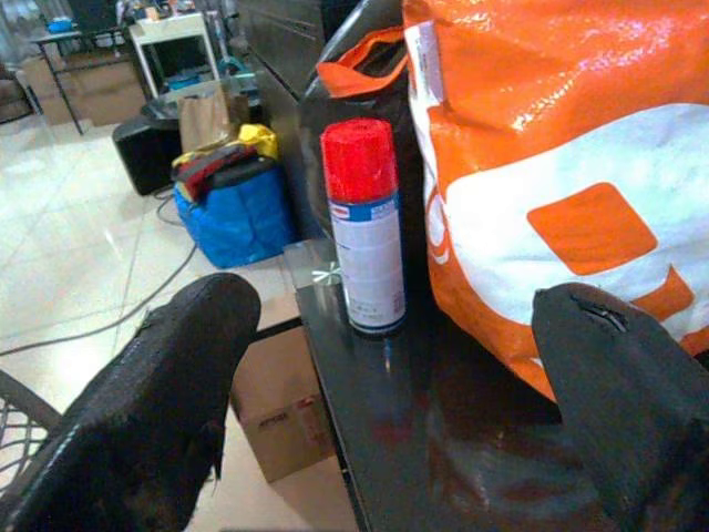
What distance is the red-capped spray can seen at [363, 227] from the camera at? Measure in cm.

37 centimeters.

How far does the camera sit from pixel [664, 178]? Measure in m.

0.23 meters.

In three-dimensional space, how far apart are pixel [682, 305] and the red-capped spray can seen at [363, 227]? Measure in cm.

22 centimeters.

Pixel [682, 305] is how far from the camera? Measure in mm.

265 millimeters.

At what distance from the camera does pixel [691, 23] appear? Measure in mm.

206 millimeters.

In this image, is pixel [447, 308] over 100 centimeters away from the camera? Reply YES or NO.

NO.

